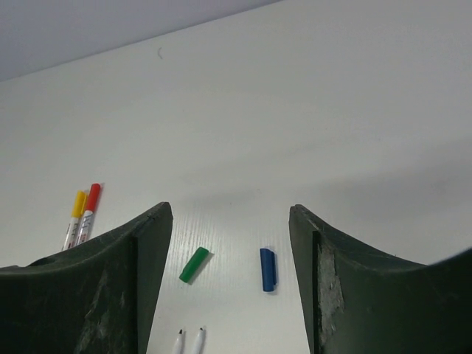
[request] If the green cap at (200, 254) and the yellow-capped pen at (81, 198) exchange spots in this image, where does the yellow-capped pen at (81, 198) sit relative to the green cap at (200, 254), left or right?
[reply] right
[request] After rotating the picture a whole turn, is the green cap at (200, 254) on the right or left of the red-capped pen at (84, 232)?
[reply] right
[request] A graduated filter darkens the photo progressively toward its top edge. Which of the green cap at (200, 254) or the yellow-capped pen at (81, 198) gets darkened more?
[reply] the yellow-capped pen
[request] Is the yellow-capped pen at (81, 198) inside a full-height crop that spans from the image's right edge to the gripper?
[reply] no
